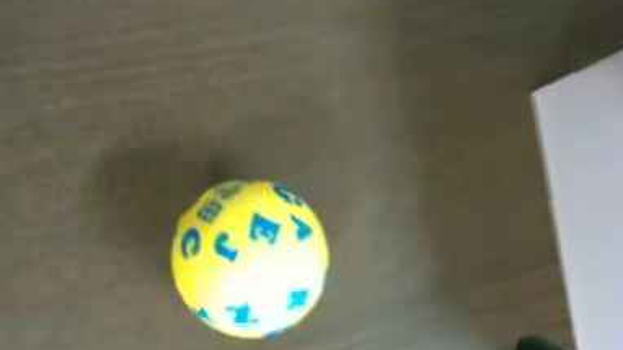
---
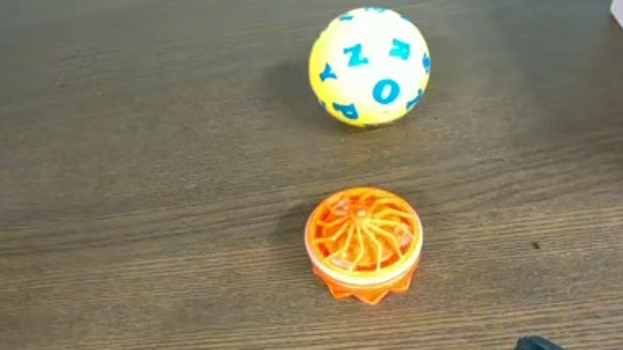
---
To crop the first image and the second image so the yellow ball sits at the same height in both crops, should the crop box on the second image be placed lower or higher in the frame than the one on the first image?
Higher.
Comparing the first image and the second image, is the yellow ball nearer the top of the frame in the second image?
Yes.
